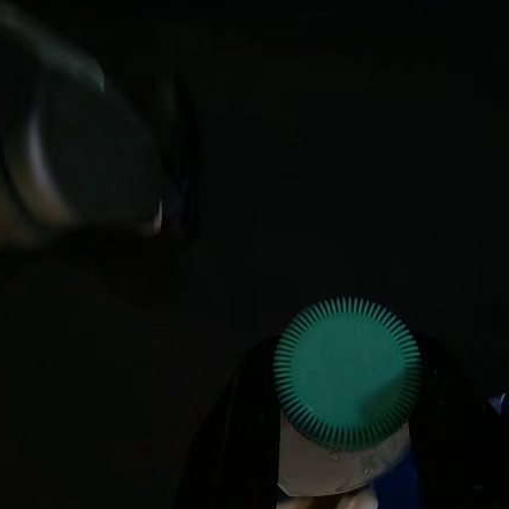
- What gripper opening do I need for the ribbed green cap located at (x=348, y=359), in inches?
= 1.1
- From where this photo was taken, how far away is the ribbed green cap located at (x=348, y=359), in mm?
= 85
